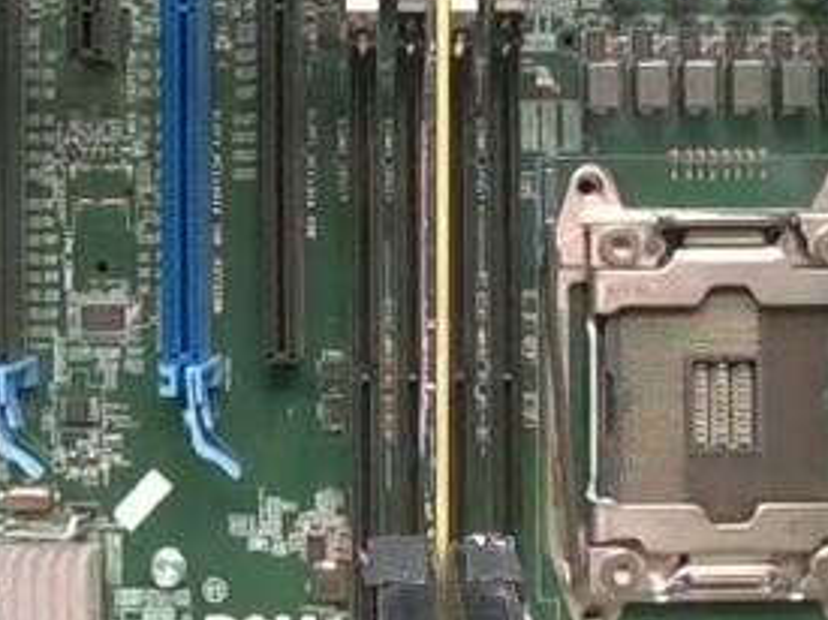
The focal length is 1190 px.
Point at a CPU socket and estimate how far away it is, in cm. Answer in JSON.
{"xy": [721, 386], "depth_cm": 25.6}
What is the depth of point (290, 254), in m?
0.253
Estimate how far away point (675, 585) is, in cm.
25.2
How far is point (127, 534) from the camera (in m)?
0.258
